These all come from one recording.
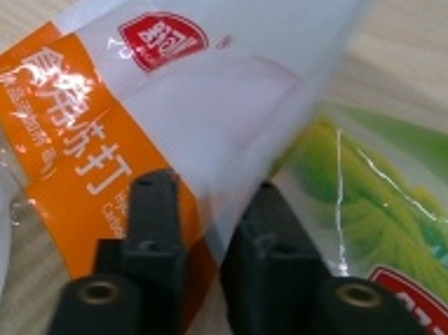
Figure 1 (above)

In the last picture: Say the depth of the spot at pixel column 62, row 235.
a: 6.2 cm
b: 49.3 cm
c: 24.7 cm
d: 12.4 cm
d
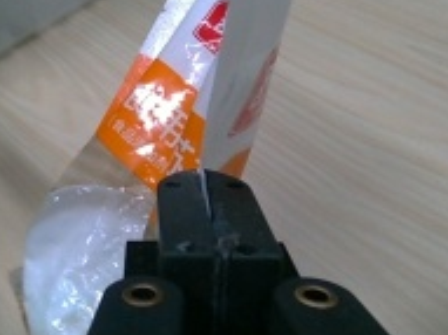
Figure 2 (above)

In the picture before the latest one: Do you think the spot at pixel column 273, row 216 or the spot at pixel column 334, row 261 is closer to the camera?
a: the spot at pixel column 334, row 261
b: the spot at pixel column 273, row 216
b
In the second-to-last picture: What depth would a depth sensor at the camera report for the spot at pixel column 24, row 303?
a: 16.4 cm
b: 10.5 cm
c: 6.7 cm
b
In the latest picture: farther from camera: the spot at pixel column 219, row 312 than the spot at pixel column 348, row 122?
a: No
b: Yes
a
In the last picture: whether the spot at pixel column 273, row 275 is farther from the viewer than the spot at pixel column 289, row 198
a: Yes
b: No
b
